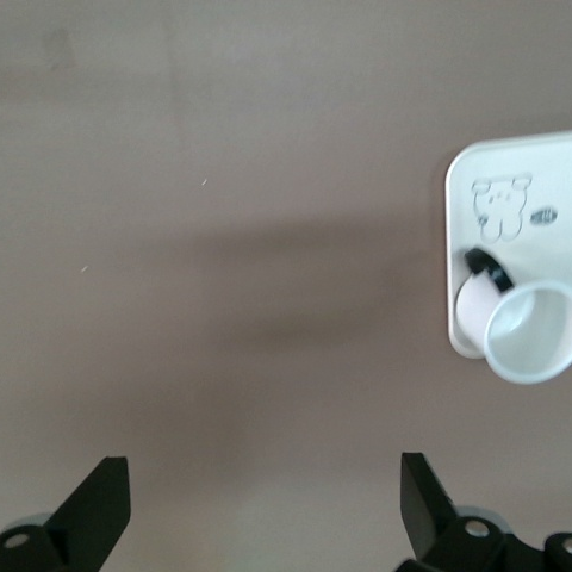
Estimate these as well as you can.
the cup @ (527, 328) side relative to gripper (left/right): right
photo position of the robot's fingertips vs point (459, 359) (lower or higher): lower
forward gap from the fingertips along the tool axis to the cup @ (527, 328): 12.8 inches
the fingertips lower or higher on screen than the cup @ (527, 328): lower
